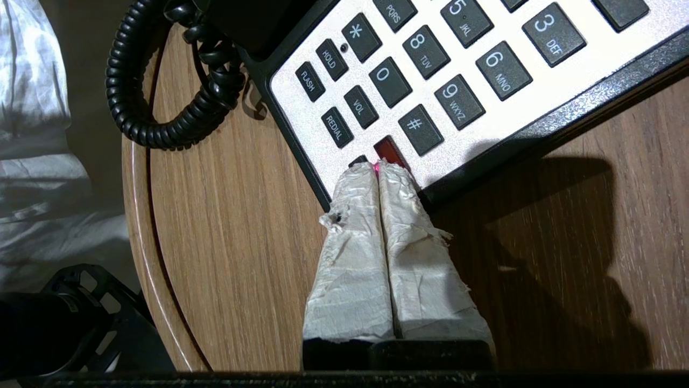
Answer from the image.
the lit red key seen at (388,151) depth from viewpoint = 12 centimetres
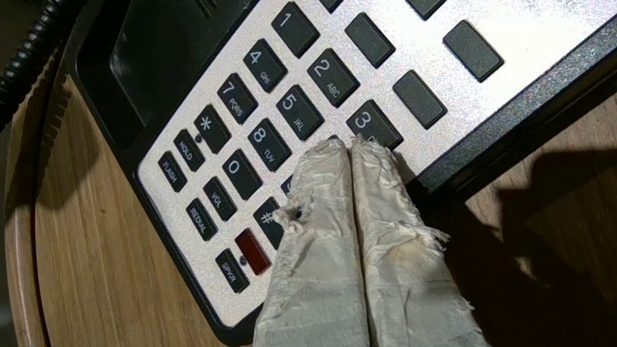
the keys seen at (297,113) depth from viewpoint = 14 centimetres
